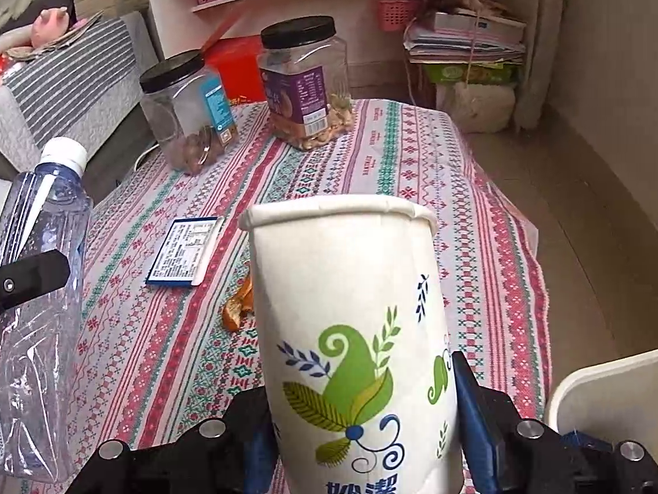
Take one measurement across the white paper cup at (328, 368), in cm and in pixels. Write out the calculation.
Real size ≈ 4.8 cm
Edges: (264, 377), (449, 352)
Size in pixels = √((449 − 264)² + (377 − 352)²) = 187 px
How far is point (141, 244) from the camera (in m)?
0.366
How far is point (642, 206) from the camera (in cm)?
61.6
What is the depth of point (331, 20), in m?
0.358
